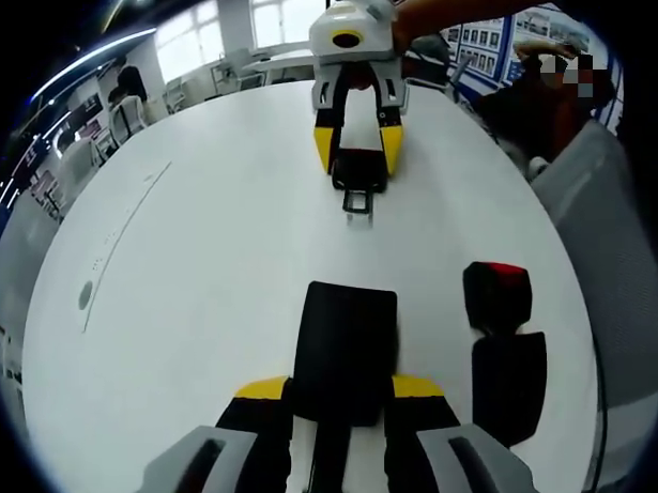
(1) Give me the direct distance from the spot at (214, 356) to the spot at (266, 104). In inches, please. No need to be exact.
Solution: around 19in
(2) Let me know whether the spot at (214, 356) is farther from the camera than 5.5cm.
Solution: yep
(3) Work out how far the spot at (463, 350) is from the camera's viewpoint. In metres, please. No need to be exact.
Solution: around 0.12m
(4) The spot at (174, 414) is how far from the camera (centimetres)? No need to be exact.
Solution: around 10cm
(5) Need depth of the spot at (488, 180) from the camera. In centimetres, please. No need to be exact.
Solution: around 22cm
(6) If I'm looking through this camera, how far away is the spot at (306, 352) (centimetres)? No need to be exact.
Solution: around 10cm
